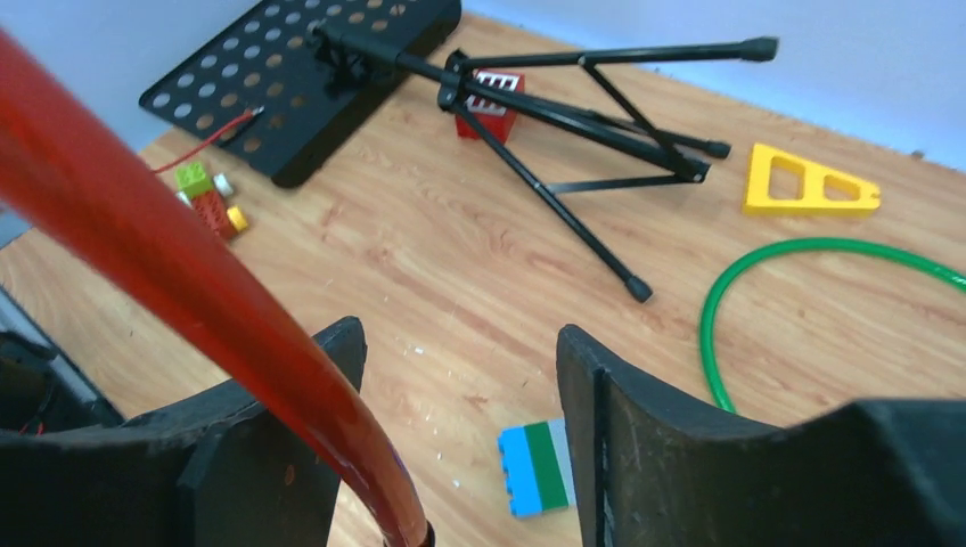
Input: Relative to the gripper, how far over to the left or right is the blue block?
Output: 0.034m to the right
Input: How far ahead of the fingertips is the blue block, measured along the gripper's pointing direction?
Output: 0.057m
